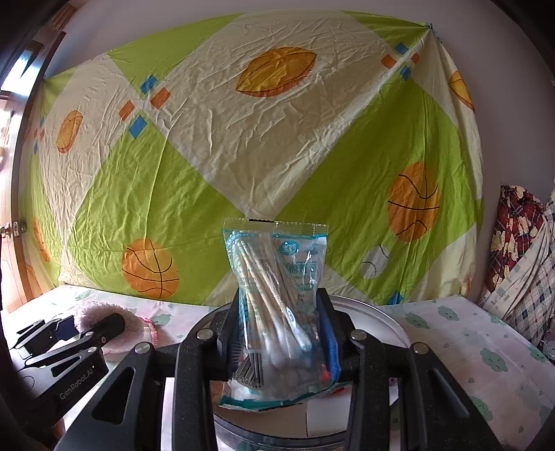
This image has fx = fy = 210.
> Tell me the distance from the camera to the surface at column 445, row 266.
Depth: 38.0 centimetres.
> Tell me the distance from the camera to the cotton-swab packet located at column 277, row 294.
Depth: 10.3 centimetres.
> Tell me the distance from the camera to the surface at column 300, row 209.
Depth: 36.8 centimetres.
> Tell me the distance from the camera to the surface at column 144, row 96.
Depth: 29.7 centimetres.
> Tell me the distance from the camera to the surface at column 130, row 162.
Depth: 32.3 centimetres.
